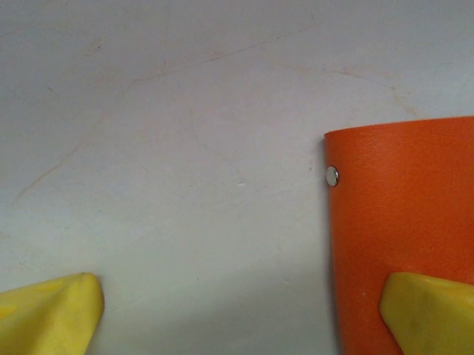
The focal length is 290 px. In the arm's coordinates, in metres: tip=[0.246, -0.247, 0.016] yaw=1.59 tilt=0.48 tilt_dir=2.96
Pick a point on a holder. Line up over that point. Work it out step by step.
Holder: pixel (400, 222)
Going straight down, the gripper lands at: (241, 282)
Gap right in the picture ≈ 0.048 m
Gap up in the picture ≈ 0.020 m
Picture right, in the arm's axes = (cos(yaw), sin(yaw)) = (cos(1.59), sin(1.59)) = (-0.019, 1.000)
Picture up, in the arm's axes = (-sin(yaw), cos(yaw)) = (-1.000, -0.019)
Move = gap right * picture right + gap up * picture up = 0.048 * (-0.019, 1.000) + 0.020 * (-1.000, -0.019) = (-0.021, 0.048) m
Target = tip + move = (0.246, -0.247) + (-0.021, 0.048) = (0.225, -0.199) m
Distance to move = sqrt((-0.021)^2 + 0.048^2) = 0.052 m
Lined up to begin with (within 0.02 m)? 0.052 >= 0.02, so no
